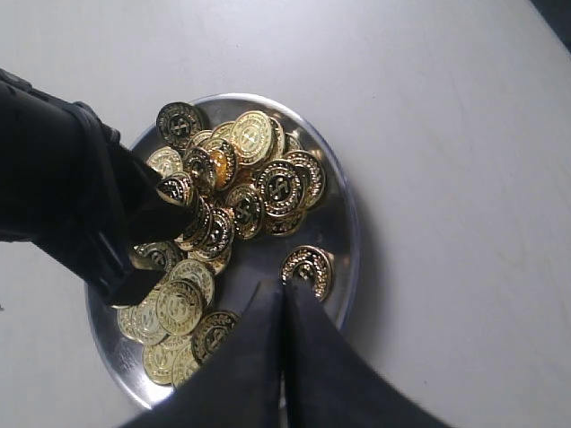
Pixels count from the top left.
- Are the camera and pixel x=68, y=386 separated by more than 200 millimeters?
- Yes.
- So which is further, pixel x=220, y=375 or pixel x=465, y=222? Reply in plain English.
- Pixel x=465, y=222 is farther.
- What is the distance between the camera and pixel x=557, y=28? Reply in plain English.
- About 215 millimeters from the camera.
